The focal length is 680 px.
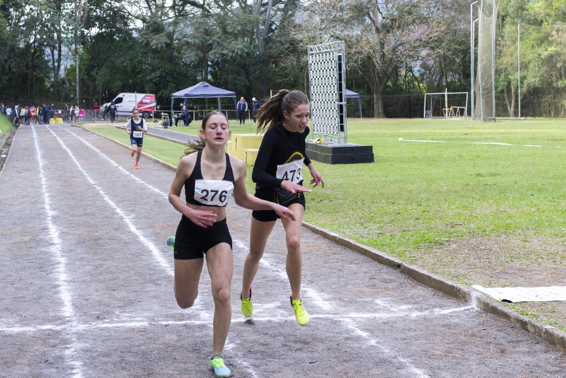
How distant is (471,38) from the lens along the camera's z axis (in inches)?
1845

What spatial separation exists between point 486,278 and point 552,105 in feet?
169

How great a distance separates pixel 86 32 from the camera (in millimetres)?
69438

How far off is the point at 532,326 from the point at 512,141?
73.1 ft

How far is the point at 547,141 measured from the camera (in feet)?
83.5

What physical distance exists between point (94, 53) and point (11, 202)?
5936 cm

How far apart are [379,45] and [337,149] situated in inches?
1504

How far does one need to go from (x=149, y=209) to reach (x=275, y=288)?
6.06 metres

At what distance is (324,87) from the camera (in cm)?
2117

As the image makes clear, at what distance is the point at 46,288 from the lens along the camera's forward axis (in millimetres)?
6766

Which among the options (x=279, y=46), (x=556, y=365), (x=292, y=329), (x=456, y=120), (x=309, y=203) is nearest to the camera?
(x=556, y=365)

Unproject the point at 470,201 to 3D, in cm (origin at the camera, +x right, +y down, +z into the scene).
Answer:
(322, 21, 1166)

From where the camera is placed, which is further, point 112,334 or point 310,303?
point 310,303

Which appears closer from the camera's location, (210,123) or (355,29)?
(210,123)

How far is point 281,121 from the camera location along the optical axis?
5.61 metres

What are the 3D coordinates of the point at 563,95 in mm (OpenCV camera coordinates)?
(21691, -7266, 52594)

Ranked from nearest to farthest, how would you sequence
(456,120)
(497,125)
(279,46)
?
(497,125) → (456,120) → (279,46)

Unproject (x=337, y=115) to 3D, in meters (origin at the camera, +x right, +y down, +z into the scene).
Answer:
(1.62, -2.19, 20.28)

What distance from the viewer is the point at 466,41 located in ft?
203

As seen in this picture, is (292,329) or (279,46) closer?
(292,329)

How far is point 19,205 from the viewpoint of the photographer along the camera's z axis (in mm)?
12961

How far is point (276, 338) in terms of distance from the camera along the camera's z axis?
5164 mm

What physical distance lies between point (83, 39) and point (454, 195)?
62.7m
